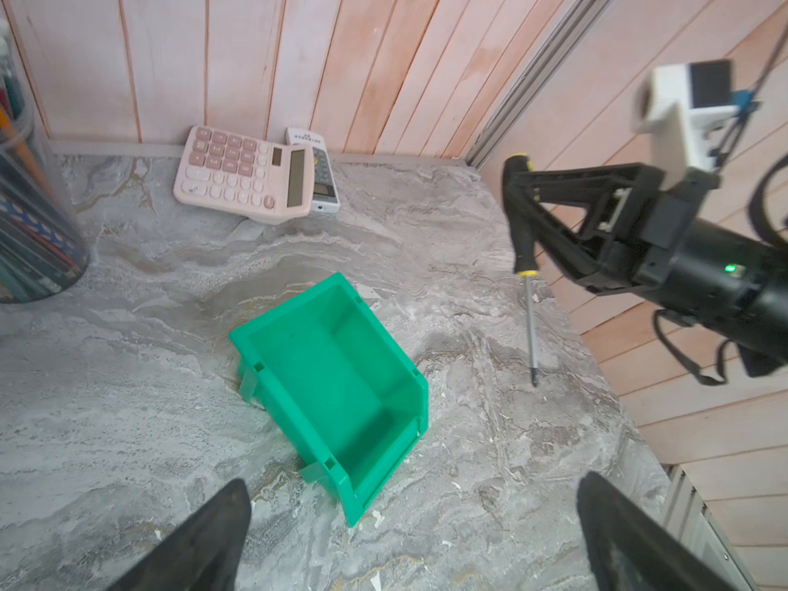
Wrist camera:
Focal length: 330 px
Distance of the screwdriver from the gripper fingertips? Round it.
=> Straight-line range from the fingertips to the screwdriver: 0.20 m.
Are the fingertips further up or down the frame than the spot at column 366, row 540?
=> The fingertips are further up in the frame.
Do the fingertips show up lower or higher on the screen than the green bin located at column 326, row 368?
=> The fingertips are lower in the frame.
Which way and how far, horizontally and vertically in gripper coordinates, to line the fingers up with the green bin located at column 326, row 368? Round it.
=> The alignment correction needed for the green bin located at column 326, row 368 in the end effector's frame is 0.10 m left and 0.13 m down.
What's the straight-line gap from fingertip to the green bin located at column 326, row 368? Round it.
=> The distance separating the green bin from the fingertips is 0.28 m.
